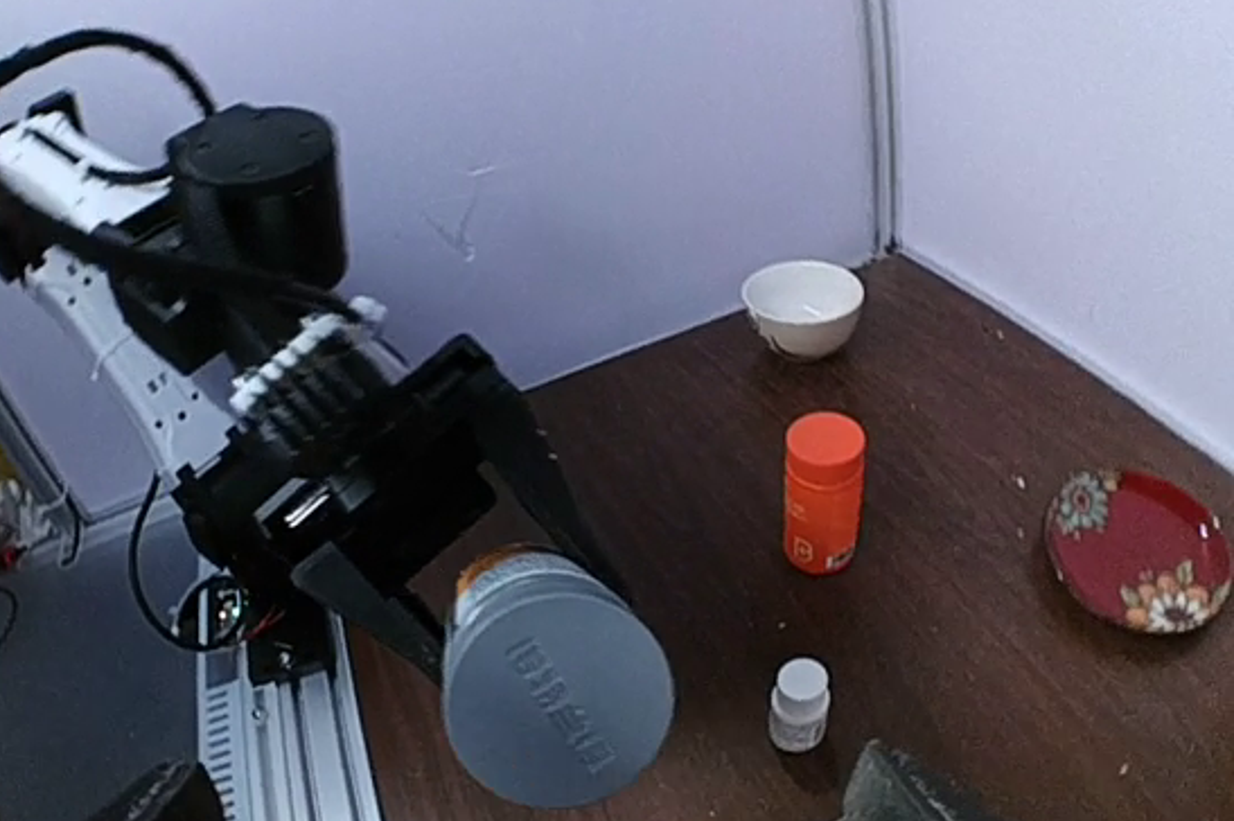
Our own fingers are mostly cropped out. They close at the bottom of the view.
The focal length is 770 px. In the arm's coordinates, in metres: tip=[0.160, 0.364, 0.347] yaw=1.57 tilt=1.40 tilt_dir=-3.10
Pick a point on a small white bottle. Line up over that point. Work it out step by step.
Small white bottle: at (799, 691)
Spot straight below the gripper: below the image
Offset right in the image ≈ 0.091 m
Offset up in the image ≈ 0.180 m
Image right, in the arm's axes = (cos(yaw), sin(yaw)) = (cos(1.57), sin(1.57)) = (0.001, 1.000)
Image up, in the arm's axes = (-sin(yaw), cos(yaw)) = (-1.000, 0.001)
Move = offset right × image right + offset up × image up = 0.091 × (0.001, 1.000) + 0.180 × (-1.000, 0.001) = (-0.180, 0.091) m
Goal = tip + move = (0.160, 0.364) + (-0.180, 0.091) = (-0.020, 0.455) m
Length of the move = √((-0.180)² + 0.091²) = 0.202 m
Lined up already (within 0.02 m)? 0.202 ≥ 0.02, so no
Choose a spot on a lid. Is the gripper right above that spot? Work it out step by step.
Lid: at (824, 440)
Spot straight below the gripper: below the image
Offset right in the image ≈ 0.144 m
Offset up in the image ≈ 0.322 m
Image right, in the arm's axes = (cos(yaw), sin(yaw)) = (cos(1.57), sin(1.57)) = (0.001, 1.000)
Image up, in the arm's axes = (-sin(yaw), cos(yaw)) = (-1.000, 0.001)
Move = offset right × image right + offset up × image up = 0.144 × (0.001, 1.000) + 0.322 × (-1.000, 0.001) = (-0.322, 0.144) m
Goal = tip + move = (0.160, 0.364) + (-0.322, 0.144) = (-0.162, 0.508) m
Length of the move = √((-0.322)² + 0.144²) = 0.353 m
Lined up (within 0.02 m)? 0.353 ≥ 0.02, so no
